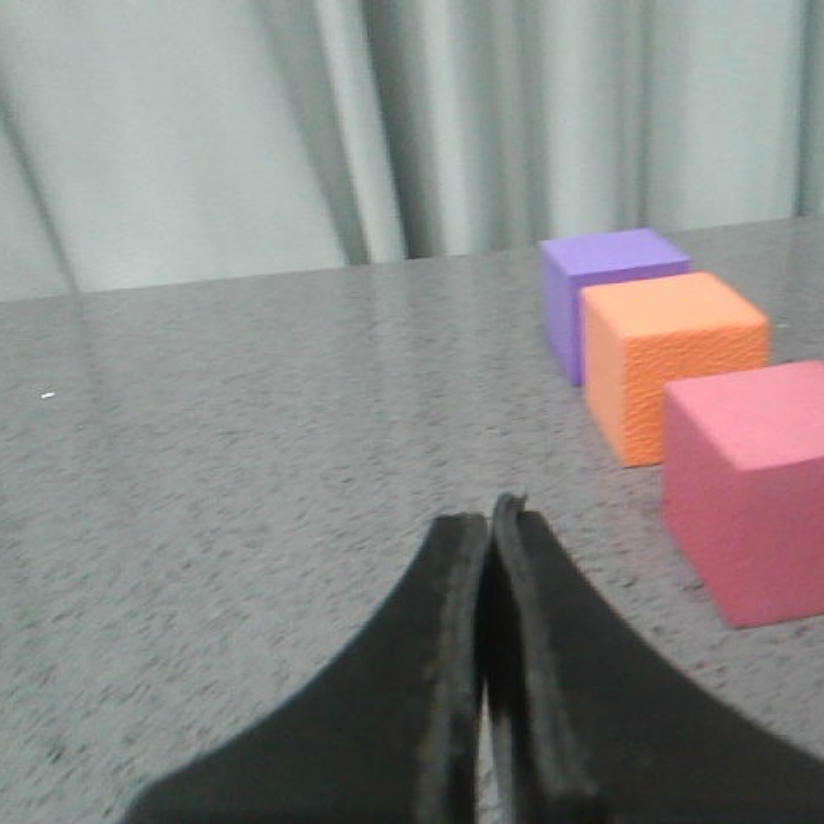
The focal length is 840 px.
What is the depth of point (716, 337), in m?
0.33
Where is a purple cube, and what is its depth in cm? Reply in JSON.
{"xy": [581, 261], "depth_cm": 41.7}
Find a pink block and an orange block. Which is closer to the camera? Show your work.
Pink block: pixel (790, 471), depth ≈ 23.8 cm
Orange block: pixel (661, 330), depth ≈ 33.0 cm
Compare the depths: 23.8 < 33.0
Closer: pink block
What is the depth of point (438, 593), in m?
0.09
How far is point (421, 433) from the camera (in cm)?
39.2
